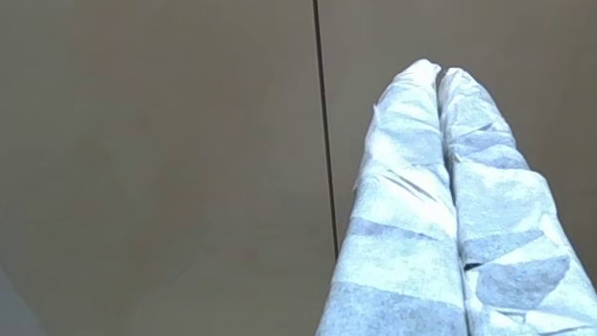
The range from the camera to the beige cabinet doors at column 151, row 11 is 0.577 m.
Judging by eye, pixel column 344, row 31 is 0.544 m from the camera.
The distance separating pixel column 1, row 47 and the beige cabinet doors at column 151, row 11 is roughly 0.173 m.
From the lens, pixel column 1, row 47 is about 0.647 m away.
The range from the camera to pixel column 262, row 133 is 0.649 m.
Depth-wise, of pixel column 221, row 154 and pixel column 281, row 10, the nearer is pixel column 281, row 10.
In camera coordinates, pixel column 131, row 235 has a depth of 0.815 m.
Looking through the camera, pixel column 345, row 17 is about 0.534 m away.
